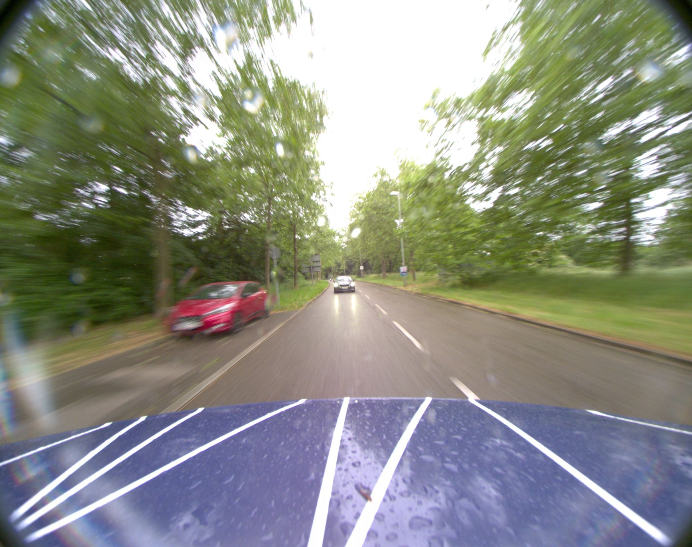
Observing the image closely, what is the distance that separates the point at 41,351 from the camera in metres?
6.48

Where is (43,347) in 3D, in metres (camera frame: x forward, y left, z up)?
(6.79, 8.49, -1.99)

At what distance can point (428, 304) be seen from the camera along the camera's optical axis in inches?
448

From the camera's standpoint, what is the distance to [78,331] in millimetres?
8418

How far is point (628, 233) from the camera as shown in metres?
11.0

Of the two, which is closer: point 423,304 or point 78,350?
point 78,350

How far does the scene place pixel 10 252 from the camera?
8304mm

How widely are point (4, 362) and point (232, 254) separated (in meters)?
18.4

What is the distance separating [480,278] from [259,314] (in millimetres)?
13307

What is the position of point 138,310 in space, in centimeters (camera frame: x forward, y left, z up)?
(1112, 957, -158)

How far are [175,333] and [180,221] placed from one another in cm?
1509

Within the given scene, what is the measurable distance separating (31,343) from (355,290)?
18.6 meters

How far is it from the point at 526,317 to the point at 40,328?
45.7 feet

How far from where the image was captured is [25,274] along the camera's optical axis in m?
8.05

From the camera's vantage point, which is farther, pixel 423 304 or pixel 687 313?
pixel 423 304

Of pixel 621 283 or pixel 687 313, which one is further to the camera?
pixel 621 283

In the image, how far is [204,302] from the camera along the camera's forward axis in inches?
264

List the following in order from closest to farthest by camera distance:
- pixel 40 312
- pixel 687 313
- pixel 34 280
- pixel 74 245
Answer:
pixel 687 313 → pixel 40 312 → pixel 34 280 → pixel 74 245

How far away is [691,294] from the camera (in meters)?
5.89

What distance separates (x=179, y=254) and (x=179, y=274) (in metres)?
1.53

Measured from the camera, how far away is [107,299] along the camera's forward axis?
374 inches

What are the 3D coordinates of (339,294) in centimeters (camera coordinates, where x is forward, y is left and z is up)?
(1998, 67, -153)

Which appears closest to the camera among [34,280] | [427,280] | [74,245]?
[34,280]
